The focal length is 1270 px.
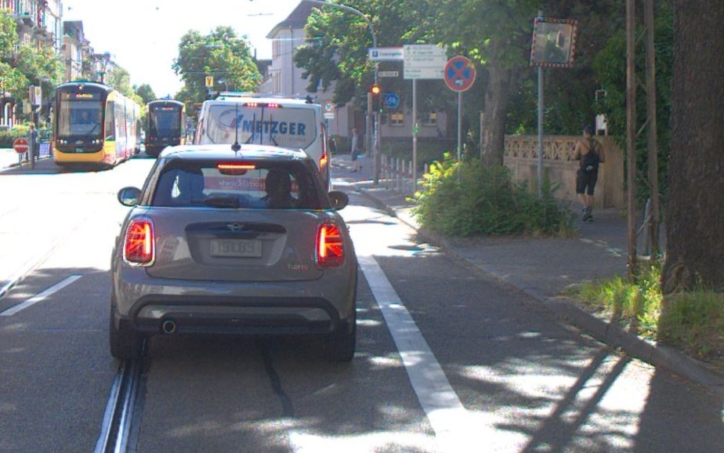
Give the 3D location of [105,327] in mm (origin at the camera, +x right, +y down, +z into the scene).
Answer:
(-2075, 785, 10191)

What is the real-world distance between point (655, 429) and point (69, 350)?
4.04 m

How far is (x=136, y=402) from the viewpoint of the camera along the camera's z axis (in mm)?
8096

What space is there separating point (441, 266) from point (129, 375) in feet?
27.8

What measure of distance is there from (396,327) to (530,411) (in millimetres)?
3290

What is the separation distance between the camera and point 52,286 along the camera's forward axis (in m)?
12.5

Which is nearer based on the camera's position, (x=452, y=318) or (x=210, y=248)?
(x=210, y=248)

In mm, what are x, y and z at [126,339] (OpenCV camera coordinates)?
(-1586, 728, 8497)

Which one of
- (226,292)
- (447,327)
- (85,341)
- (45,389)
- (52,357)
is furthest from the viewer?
(447,327)

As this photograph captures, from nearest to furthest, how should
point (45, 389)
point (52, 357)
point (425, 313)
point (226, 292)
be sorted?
point (45, 389) → point (226, 292) → point (52, 357) → point (425, 313)

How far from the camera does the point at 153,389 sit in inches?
309

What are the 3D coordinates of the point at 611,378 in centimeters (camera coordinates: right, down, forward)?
(166, 97, 876)

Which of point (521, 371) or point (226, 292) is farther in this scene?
point (521, 371)

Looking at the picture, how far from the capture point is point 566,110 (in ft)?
106

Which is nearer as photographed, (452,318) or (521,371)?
(521,371)

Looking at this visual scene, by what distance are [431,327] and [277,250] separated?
2646 mm

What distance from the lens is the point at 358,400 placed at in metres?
7.59

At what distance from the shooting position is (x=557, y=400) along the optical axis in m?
7.93

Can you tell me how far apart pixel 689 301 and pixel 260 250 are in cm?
399

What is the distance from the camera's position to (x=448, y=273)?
15194 millimetres

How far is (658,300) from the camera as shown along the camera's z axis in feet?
35.5

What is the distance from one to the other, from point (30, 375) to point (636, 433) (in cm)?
374

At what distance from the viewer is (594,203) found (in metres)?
22.9
